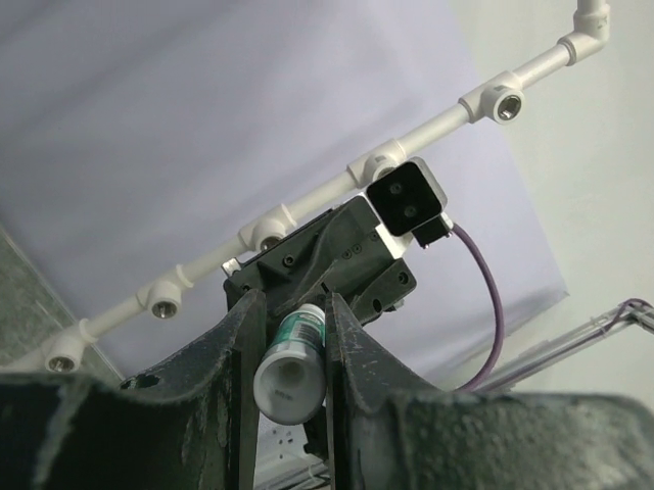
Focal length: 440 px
the point at [596, 326] camera range ... 87.0cm.
the point at [274, 179] camera depth ... 82.2cm.
farther from viewpoint the point at [292, 371] vs the point at [640, 167] ... The point at [640, 167].
depth reading for the point at [411, 217] ... 30.2cm.
the point at [352, 268] range from camera ... 27.5cm.
